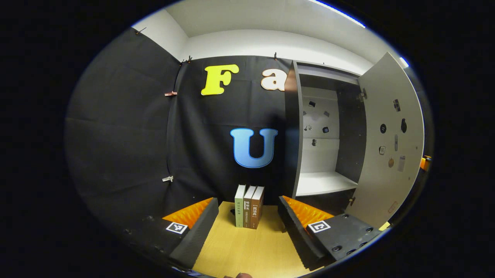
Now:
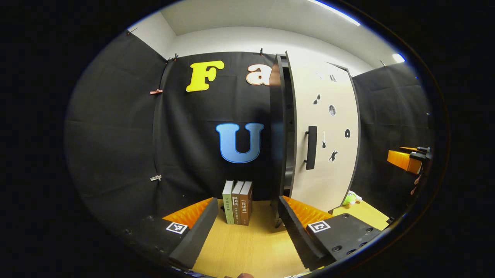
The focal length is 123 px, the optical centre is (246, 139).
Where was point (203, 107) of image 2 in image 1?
[218, 111]
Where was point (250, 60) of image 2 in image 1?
[264, 64]
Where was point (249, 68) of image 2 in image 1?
[263, 72]
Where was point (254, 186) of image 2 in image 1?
[266, 191]
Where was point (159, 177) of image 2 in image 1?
[171, 178]
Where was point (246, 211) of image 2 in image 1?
[256, 215]
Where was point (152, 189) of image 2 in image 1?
[163, 190]
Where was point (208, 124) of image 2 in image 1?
[223, 129]
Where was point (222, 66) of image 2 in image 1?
[236, 70]
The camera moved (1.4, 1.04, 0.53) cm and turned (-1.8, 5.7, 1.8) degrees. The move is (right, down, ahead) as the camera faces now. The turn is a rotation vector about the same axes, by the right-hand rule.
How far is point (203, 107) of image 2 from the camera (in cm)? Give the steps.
In image 1: (218, 111)
Lens distortion: too large to triangulate
Estimated depth ≈ 81.8 cm
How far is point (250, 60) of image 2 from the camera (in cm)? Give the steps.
In image 1: (264, 64)
Lens distortion: too large to triangulate
Estimated depth ≈ 82.5 cm
